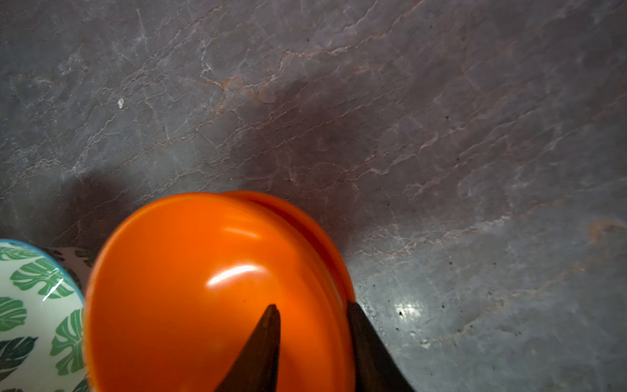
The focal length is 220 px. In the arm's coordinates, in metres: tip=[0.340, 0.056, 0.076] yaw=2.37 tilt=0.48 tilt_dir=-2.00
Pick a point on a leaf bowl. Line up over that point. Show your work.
Leaf bowl: at (51, 350)
Where the gripper would land: (326, 266)
Gap right in the image: about -0.205 m
Gap up in the image: about -0.063 m
Image right, in the arm's axes = (cos(yaw), sin(yaw)) = (cos(2.37), sin(2.37)) = (-0.717, 0.697)
Image up, in the arm's axes = (-sin(yaw), cos(yaw)) = (-0.697, -0.717)
Move = gap right * image right + gap up * image up = -0.205 * (-0.717, 0.697) + (-0.063) * (-0.697, -0.717) = (0.191, -0.098) m
New position = tip + move = (0.340, 0.056) + (0.191, -0.098) = (0.531, -0.042) m
Distance to move = sqrt(0.191^2 + (-0.098)^2) = 0.215 m
Already lined up (within 0.02 m)? 0.215 >= 0.02, so no
